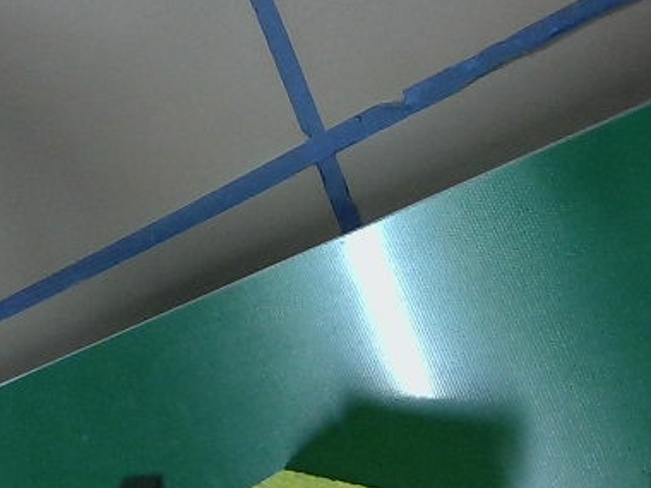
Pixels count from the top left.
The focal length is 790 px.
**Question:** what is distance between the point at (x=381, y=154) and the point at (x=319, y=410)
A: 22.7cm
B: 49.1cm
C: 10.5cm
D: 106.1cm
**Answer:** C

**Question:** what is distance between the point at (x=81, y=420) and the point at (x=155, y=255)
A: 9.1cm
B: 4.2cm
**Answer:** A

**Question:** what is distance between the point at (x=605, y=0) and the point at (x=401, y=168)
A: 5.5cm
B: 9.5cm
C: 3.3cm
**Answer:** B

